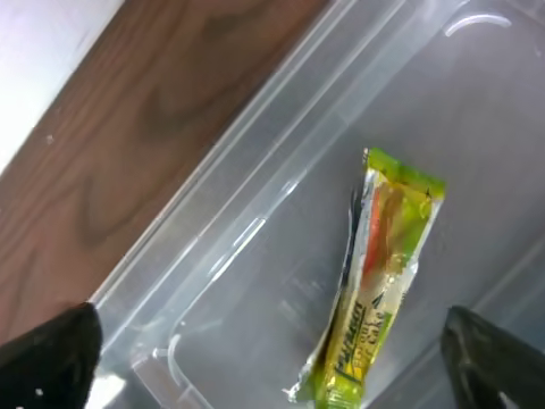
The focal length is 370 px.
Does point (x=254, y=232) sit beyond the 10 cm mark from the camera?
Yes.
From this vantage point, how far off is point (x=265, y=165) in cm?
22.6
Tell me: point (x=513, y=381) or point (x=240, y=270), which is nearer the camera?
point (x=513, y=381)
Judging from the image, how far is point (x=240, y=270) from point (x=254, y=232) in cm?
2.6
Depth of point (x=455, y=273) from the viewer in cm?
19.8
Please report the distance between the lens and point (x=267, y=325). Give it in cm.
21.9
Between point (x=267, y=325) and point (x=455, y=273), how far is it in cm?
10.9
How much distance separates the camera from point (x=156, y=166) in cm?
24.5
